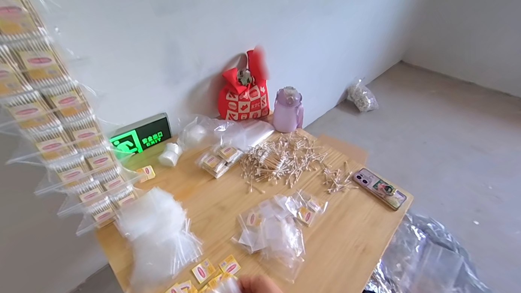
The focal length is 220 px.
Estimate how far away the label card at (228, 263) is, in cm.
53.7
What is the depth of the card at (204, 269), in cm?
52.6
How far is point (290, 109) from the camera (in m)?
0.842
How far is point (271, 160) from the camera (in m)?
0.737
